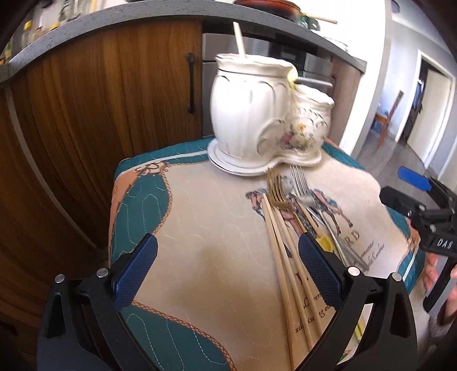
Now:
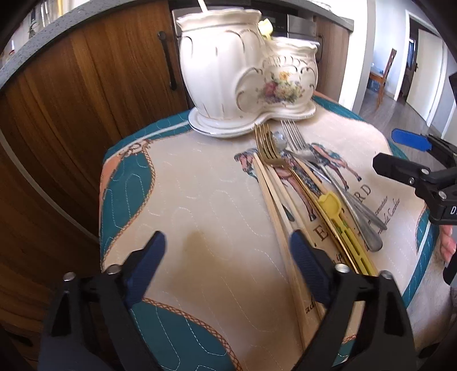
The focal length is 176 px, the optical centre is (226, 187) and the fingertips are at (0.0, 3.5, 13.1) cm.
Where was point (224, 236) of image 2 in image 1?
[232, 265]
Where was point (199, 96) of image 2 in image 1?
[224, 135]
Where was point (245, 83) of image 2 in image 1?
[268, 133]
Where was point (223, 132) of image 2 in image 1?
[239, 171]
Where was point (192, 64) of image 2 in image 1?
[224, 105]
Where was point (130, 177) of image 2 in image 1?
[147, 197]
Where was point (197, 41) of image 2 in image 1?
[233, 84]
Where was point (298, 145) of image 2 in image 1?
[302, 191]
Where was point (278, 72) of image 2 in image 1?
[296, 123]
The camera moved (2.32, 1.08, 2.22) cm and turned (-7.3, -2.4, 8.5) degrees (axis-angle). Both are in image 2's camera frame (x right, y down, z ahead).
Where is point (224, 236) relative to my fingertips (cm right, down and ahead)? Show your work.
In image 1: (232, 265)
Lens distortion: too large to triangulate
Depth by eye ≈ 13.6 cm
Right of the camera = (x − centre x) × depth ÷ focal length = (224 − 226) × 13.6 ÷ 176 = -0.2 cm
Down from the camera = (y − centre y) × depth ÷ focal length = (236 − 187) × 13.6 ÷ 176 = 3.8 cm
From the fingertips = (right, down, depth) − fingertips = (-0.2, 3.8, 13.6) − (0.0, 3.5, 13.1) = (-0.2, 0.3, 0.5) cm
Between the fingers? yes
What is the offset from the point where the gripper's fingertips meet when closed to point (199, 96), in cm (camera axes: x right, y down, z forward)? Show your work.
In image 1: (224, 135)
Lens distortion: too large to triangulate
Depth by eye ≈ 16.2 cm
Right of the camera ≈ -2.7 cm
Down from the camera ≈ -9.3 cm
From the fingertips = (right, down, depth) − fingertips = (-2.7, -9.3, 16.2) − (0.0, 3.5, 13.1) = (-2.7, -12.8, 3.1) cm
Between the fingers? no
